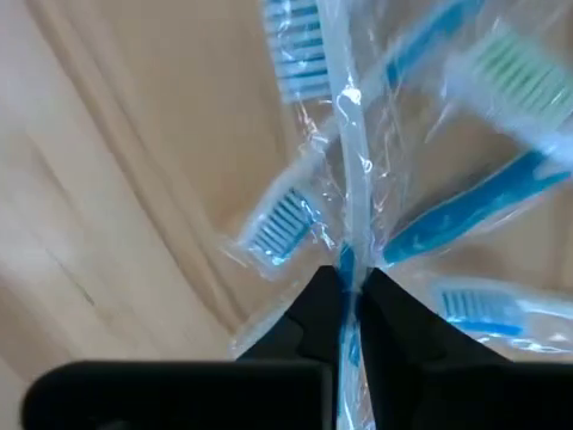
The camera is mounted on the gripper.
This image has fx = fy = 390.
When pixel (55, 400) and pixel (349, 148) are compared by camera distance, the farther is pixel (349, 148).
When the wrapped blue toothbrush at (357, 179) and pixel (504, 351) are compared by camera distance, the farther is pixel (504, 351).
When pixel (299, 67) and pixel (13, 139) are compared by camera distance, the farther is pixel (13, 139).
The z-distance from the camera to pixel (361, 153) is 11.1 centimetres.
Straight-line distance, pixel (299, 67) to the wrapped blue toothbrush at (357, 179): 3.5 centimetres.
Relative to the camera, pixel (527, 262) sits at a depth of 12.2 centimetres.
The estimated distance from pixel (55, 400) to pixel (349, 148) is 9.1 centimetres.
